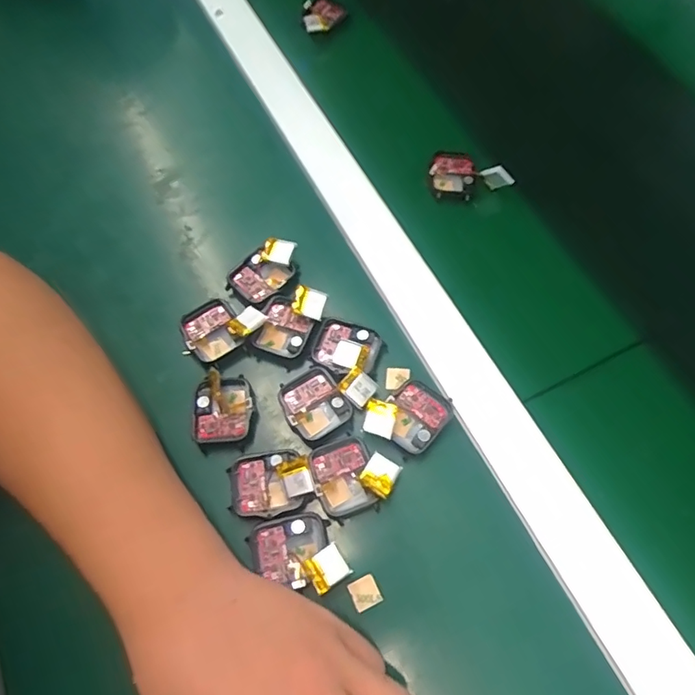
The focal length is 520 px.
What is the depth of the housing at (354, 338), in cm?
34.4
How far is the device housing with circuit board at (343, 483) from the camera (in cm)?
30.9
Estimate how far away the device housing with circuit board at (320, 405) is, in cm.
32.9
